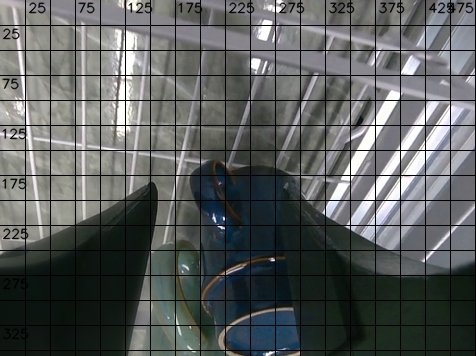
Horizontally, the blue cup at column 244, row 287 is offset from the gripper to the right.
